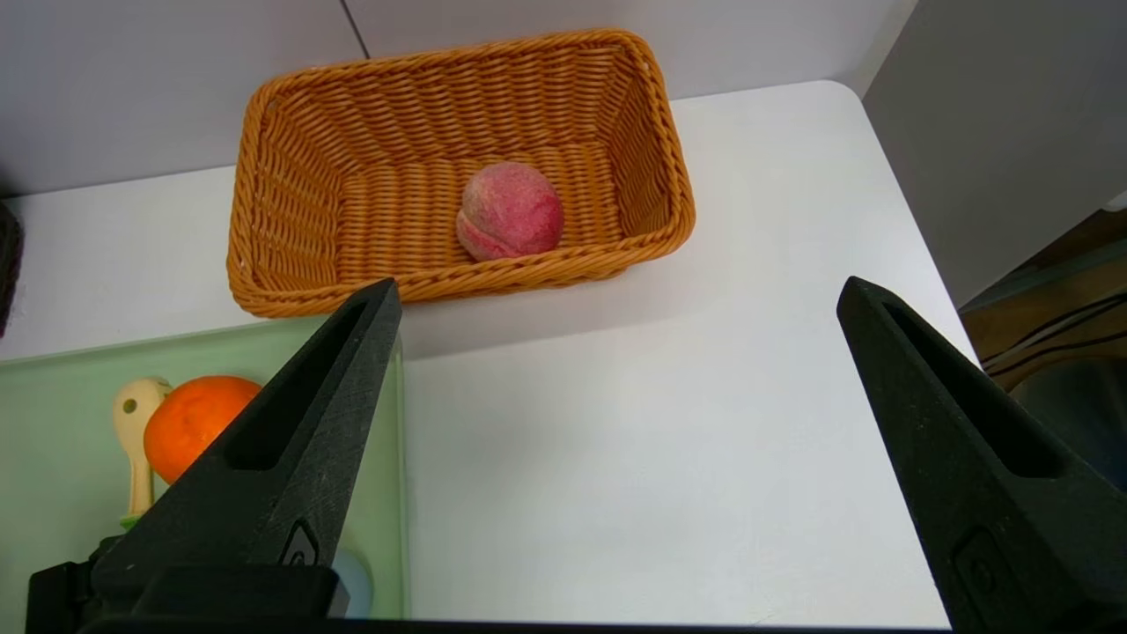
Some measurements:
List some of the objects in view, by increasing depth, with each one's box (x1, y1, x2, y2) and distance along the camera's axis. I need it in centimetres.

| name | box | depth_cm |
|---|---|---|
| orange fruit | [144, 376, 261, 484] | 33.0 |
| pink peach | [456, 162, 564, 262] | 36.9 |
| beige spoon | [113, 377, 172, 526] | 39.1 |
| green tray | [0, 318, 409, 632] | 39.3 |
| brown wicker basket | [227, 30, 695, 317] | 47.1 |

